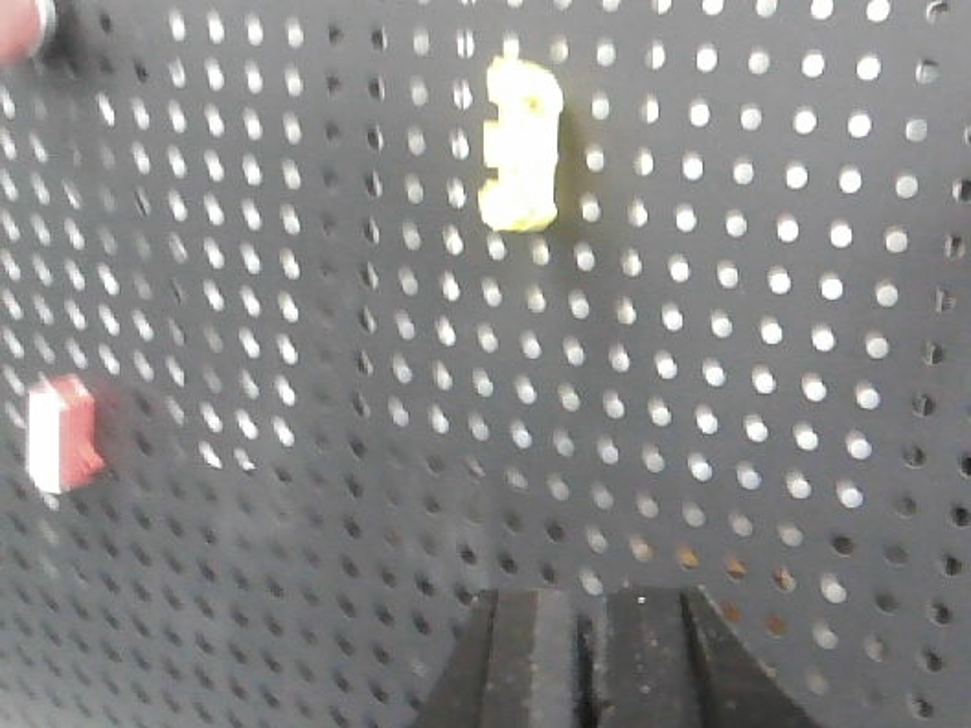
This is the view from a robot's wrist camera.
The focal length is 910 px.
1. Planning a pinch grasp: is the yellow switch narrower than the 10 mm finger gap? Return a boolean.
false
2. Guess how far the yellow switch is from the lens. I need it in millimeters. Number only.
276
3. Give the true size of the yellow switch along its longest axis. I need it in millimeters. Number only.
53
